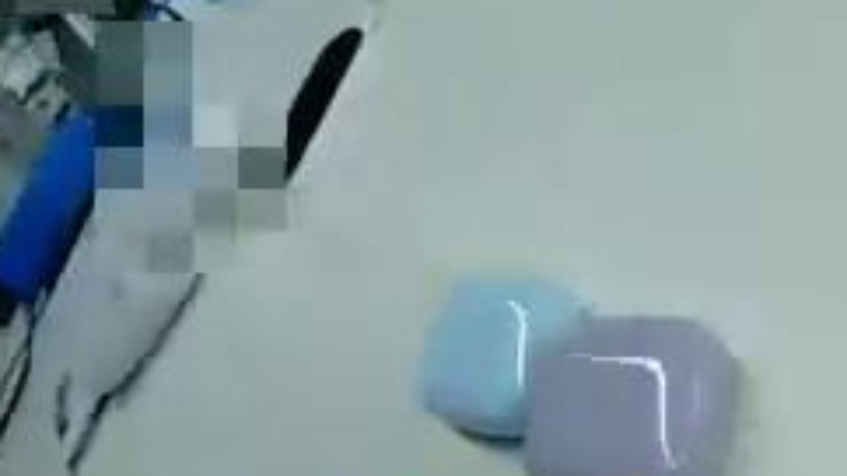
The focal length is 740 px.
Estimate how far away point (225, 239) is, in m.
0.435
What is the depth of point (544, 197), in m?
0.253
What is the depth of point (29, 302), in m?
0.858
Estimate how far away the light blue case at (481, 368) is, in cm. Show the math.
Actual size ≈ 4.8 cm
Endpoints: (452, 428), (527, 278)
Size in the image = sqrt((527 - 452)^2 + (428 - 278)^2) = 168 px
Distance = focal length * actual size / size in the image = 740 * 4.8 / 168 = 21.1 cm
